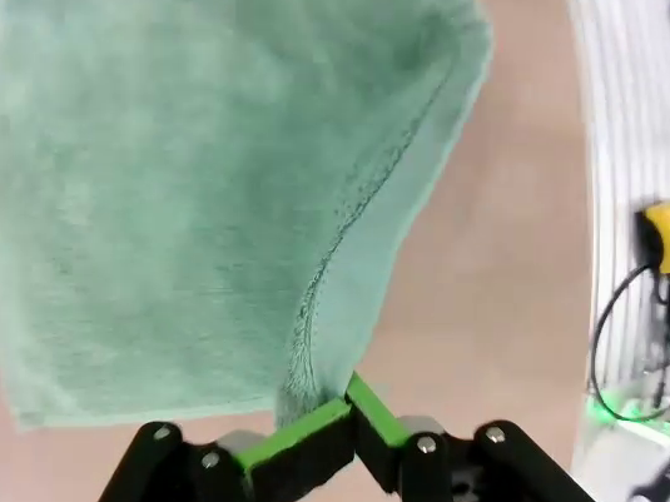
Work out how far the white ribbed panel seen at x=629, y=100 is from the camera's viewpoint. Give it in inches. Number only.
18.1
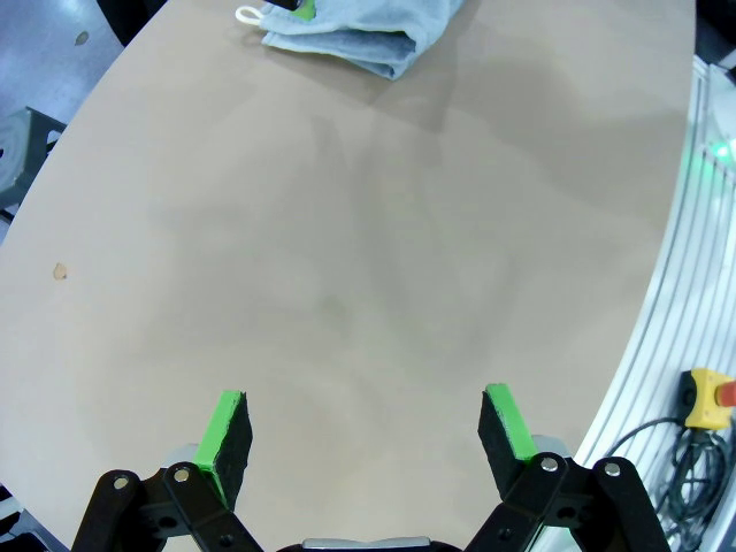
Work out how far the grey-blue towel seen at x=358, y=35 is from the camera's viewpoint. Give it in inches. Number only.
13.7
